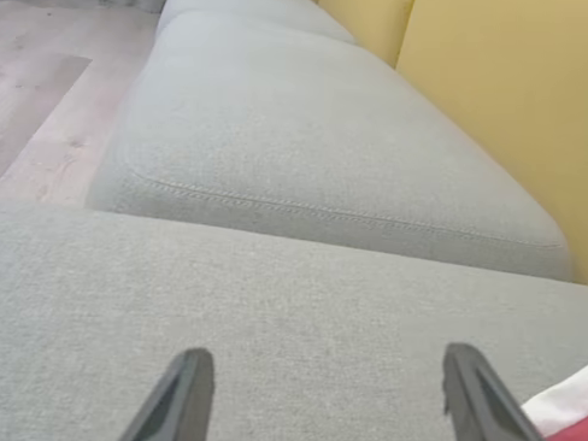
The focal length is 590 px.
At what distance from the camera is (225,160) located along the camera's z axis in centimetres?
63.6

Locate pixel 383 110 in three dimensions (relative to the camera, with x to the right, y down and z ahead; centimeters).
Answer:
(13.6, -16.3, 91.5)

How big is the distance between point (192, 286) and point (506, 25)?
0.925 metres

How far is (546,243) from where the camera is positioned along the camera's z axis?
27.26 inches

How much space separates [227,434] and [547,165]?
0.752 m

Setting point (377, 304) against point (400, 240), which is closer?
point (377, 304)

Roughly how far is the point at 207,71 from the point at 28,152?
70.8cm

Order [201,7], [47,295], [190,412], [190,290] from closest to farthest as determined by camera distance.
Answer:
[190,412] → [47,295] → [190,290] → [201,7]

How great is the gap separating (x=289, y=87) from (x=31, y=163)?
746 mm

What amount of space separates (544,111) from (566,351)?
0.632 m

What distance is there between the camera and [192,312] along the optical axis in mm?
319

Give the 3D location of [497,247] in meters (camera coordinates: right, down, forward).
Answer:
(0.230, 0.030, 0.659)

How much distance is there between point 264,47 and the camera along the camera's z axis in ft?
3.726

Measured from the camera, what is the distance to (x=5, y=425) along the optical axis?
0.743ft

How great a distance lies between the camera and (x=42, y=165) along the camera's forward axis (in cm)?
136.9

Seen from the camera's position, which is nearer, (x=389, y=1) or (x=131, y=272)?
(x=131, y=272)

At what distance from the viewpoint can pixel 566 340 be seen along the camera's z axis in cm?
37.1

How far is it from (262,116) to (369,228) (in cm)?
21.8

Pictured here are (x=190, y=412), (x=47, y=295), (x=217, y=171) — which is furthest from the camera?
(x=217, y=171)

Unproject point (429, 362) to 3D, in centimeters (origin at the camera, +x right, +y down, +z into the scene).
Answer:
(7.5, 7.8, 31.4)

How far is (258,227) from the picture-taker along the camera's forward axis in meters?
0.609

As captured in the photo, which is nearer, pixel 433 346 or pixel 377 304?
pixel 433 346

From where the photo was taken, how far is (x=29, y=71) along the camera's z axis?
201.6cm
